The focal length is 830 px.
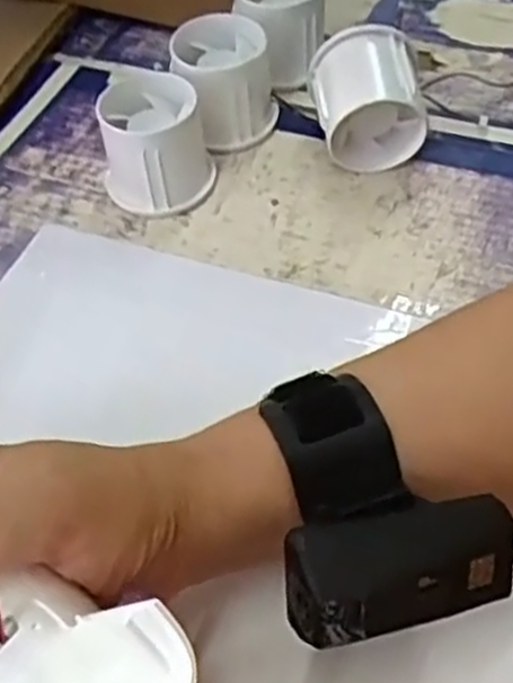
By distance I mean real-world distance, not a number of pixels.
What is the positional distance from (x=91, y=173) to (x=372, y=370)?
23.6 cm

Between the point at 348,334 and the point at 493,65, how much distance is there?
0.721 feet

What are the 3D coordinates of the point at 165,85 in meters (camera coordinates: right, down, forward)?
(-0.047, -0.130, 0.426)

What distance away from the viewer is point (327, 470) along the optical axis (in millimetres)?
262

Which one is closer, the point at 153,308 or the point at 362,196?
the point at 153,308

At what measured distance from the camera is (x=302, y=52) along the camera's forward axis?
1.557ft

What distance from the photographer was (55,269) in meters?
0.41

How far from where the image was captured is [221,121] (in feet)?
1.46

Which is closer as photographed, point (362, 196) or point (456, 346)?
point (456, 346)

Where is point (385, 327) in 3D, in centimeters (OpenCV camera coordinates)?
(5.8, -0.6, 37.8)

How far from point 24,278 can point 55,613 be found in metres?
0.23

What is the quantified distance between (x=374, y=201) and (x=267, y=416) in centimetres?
19.2

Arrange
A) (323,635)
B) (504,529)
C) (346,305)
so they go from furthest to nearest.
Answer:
(346,305), (504,529), (323,635)

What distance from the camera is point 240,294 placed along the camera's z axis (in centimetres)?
39.6

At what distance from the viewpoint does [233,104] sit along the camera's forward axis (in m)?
0.44

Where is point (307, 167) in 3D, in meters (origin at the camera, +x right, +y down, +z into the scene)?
(0.027, -0.093, 0.450)

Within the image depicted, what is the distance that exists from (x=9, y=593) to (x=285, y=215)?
0.26 meters

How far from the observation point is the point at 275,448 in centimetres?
26.5

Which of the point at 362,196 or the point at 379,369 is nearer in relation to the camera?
the point at 379,369

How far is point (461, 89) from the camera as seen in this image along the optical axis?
0.48m

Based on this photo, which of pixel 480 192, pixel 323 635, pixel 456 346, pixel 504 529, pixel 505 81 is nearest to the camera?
pixel 323 635

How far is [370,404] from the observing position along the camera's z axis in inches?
10.65

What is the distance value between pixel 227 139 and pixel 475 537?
27.7 centimetres
